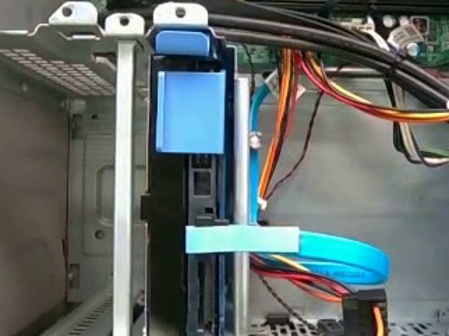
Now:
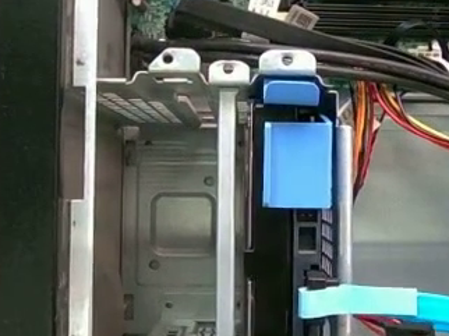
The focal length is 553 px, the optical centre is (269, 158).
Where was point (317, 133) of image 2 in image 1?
[210, 81]
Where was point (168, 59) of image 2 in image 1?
[67, 12]
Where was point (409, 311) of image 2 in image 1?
[291, 248]
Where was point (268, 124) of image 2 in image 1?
[162, 73]
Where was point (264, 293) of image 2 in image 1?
[161, 238]
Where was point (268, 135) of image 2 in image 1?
[161, 84]
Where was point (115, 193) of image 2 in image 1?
[58, 163]
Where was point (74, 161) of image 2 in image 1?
out of view
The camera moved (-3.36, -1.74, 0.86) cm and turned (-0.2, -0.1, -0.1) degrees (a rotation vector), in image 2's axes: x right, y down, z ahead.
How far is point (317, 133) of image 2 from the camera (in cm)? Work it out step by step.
Match in image 1: (210, 81)
Lens distortion: small
Without the rotation = (210, 81) rotated by (0.2, 0.1, 0.1) degrees = (211, 79)
Parallax in x = 211 − 317 = -106 px
Pixels from centre = 211 − 269 = -58 px
Depth = (focal length × move right − pixels from centre × move ahead) / parallax = (553 × (-3.36) − (-58) × 0.86) / (-106) = (-1858.08 − (-49.88)) / (-106) = -1808.2 / (-106) = 17.1 cm
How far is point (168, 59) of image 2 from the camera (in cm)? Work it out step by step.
Match in image 1: (67, 12)
Lens distortion: small
Without the rotation = (67, 12) rotated by (0.2, 0.1, 0.1) degrees = (68, 10)
Parallax in x = 68 − 168 = -100 px
Pixels from centre = 68 − 269 = -201 px
Depth = (focal length × move right − pixels from centre × move ahead) / parallax = (553 × (-3.36) − (-201) × 0.86) / (-100) = (-1858.08 − (-172.86)) / (-100) = -1685.22 / (-100) = 16.9 cm
